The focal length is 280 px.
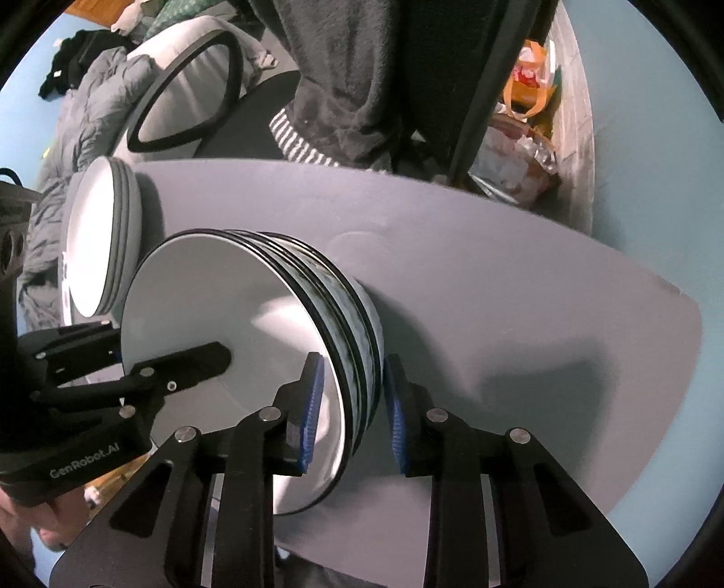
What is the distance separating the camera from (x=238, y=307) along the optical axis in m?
0.13

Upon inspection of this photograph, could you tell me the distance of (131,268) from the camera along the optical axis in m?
0.18

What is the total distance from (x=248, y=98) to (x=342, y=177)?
40.3 cm

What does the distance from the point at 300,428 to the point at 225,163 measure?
0.589ft

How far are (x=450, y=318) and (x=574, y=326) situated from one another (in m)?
0.07

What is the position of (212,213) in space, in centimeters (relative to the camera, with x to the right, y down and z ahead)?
(-9.8, -5.7, 17.6)

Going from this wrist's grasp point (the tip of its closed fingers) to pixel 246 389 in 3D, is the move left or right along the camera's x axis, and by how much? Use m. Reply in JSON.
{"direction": "left", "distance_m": 0.061}

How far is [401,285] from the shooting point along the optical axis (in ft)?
0.46

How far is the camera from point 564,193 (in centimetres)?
38.2

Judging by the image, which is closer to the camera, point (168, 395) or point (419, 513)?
point (168, 395)

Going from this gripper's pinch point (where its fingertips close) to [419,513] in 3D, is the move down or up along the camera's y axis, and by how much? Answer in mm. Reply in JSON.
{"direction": "down", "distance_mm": 114}

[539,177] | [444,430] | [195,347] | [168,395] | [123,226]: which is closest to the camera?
[444,430]

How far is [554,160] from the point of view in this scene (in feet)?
1.31

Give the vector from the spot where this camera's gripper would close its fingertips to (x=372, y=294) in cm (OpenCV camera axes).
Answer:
(1.0, -3.7, 1.6)

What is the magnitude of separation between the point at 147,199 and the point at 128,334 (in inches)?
6.35

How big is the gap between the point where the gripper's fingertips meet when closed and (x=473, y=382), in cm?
6.4

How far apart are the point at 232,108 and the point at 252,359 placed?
0.47 metres

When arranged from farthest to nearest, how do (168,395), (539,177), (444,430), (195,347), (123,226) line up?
(539,177) > (123,226) > (195,347) > (168,395) > (444,430)

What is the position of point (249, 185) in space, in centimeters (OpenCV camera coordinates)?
(-6.6, -7.1, 16.4)

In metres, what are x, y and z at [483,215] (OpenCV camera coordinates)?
(0.064, -0.038, 0.123)

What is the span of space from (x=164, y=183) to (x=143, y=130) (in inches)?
26.80

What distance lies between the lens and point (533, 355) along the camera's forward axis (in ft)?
0.39

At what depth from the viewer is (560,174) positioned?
394 mm

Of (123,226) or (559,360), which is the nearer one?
(559,360)

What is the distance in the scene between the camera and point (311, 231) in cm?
15.3

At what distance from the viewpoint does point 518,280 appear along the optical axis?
0.394 feet

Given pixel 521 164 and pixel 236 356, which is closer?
pixel 236 356
